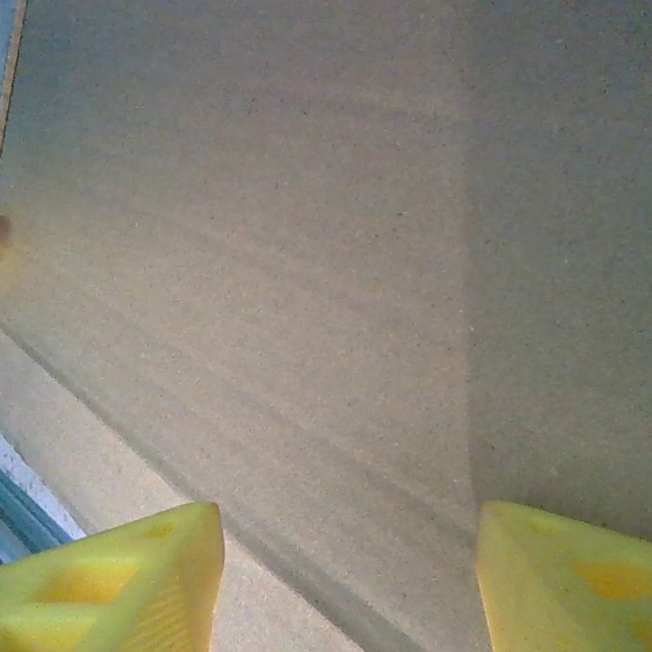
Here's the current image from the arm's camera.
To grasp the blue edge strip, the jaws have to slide left.
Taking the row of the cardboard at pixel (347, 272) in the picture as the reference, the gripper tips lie below it.
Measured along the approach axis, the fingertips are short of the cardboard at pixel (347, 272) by 44 mm.
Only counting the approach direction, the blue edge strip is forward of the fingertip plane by 165 mm.
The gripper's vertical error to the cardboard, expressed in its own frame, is 31 mm up.
